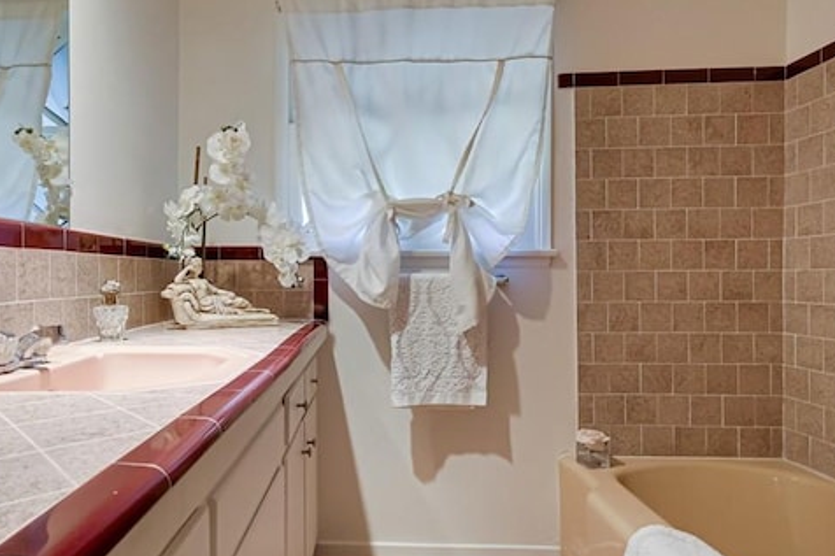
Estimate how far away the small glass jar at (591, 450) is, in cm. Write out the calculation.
Opposite edges: (593, 429), (593, 468)
Actual size ≈ 13.0 cm
Apparent size = 468 - 429 = 39 px
Focal length ≈ 550 px
Distance = focal length * actual size / apparent size = 550 * 13.0 / 39 = 183.3 cm
